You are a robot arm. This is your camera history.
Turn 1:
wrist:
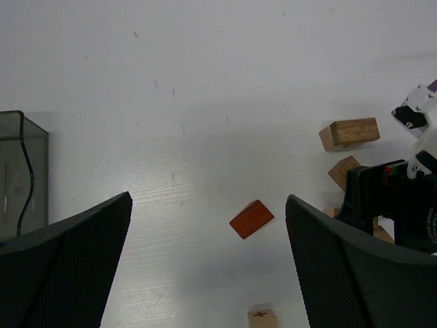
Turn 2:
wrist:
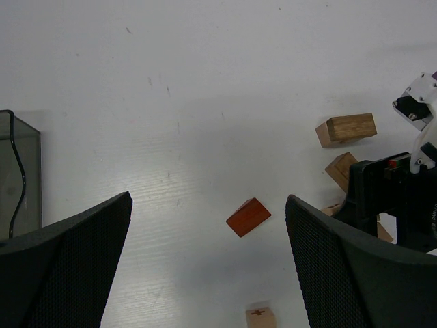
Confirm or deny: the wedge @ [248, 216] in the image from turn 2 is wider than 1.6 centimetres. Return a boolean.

True

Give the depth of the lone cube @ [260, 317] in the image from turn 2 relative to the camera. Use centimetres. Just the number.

30.9

